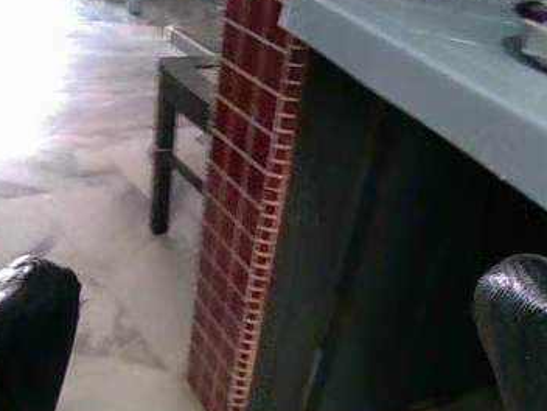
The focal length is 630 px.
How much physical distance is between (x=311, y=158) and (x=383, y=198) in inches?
4.88

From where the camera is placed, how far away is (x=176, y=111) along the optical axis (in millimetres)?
1302

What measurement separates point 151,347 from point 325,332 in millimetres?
366

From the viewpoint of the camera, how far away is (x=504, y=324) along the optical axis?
0.094m

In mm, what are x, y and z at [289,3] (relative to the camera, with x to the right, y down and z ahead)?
(14, -184, 593)

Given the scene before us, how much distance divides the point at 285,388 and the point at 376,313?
18.4cm

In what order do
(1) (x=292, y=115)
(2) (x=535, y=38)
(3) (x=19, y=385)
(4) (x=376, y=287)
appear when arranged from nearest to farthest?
(3) (x=19, y=385)
(2) (x=535, y=38)
(1) (x=292, y=115)
(4) (x=376, y=287)

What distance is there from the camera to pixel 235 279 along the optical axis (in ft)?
2.845

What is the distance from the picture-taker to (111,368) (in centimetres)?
107.6

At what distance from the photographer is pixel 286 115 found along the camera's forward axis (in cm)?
70.8

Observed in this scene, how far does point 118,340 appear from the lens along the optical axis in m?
1.135

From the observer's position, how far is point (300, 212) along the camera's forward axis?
2.601 feet

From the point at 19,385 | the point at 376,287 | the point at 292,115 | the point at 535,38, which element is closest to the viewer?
the point at 19,385

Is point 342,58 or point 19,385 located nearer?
point 19,385

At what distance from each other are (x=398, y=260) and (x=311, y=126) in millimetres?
270

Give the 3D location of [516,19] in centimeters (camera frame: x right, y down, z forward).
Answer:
(21.7, -16.5, 59.3)

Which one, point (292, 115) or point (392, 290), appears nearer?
point (292, 115)

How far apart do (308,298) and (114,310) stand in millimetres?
487

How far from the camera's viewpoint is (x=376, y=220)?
0.837m

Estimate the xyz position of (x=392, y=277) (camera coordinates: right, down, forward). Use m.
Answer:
(0.168, 0.104, 0.910)

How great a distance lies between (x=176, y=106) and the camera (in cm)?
125.2

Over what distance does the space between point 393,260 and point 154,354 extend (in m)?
0.486

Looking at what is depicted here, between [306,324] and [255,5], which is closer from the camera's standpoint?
[255,5]
